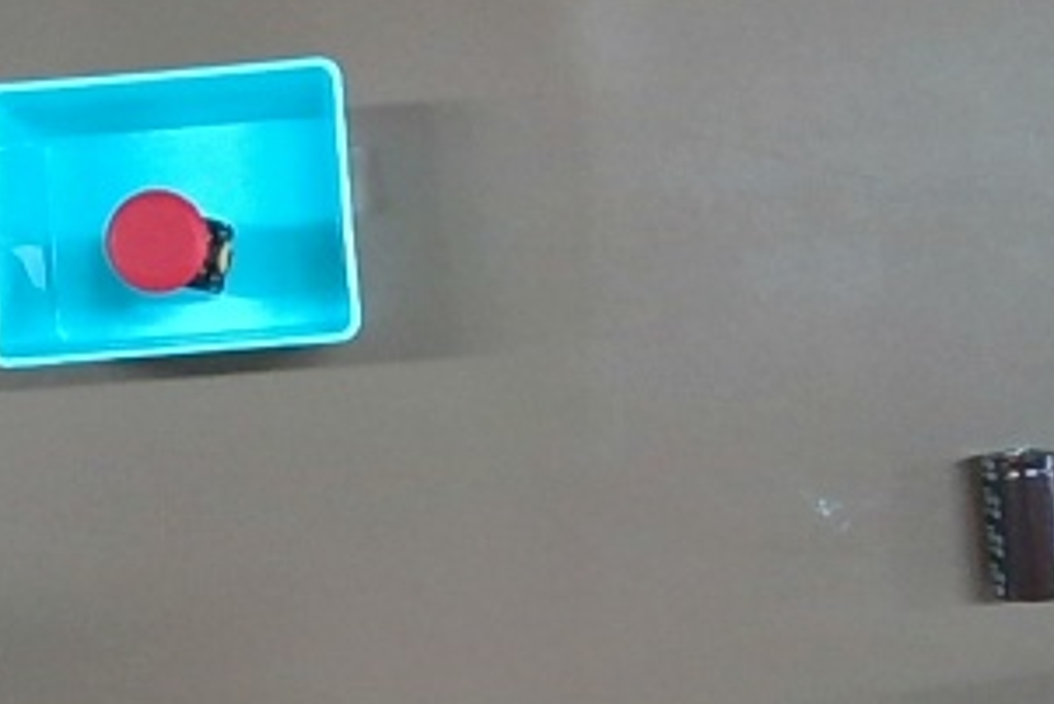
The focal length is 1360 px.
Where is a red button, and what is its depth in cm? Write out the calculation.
Pixel: (162, 239)
Edges: (123, 205), (195, 277)
Size in pixels = √((195 − 123)² + (277 − 205)²) = 102 px
Physical size ≈ 3.8 cm
Distance from the camera = focal length × physical size / size in pixels = 1360 × 3.8 / 102 = 50.7 cm
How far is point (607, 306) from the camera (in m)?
0.582
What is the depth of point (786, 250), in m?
0.582
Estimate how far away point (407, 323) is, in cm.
58.3
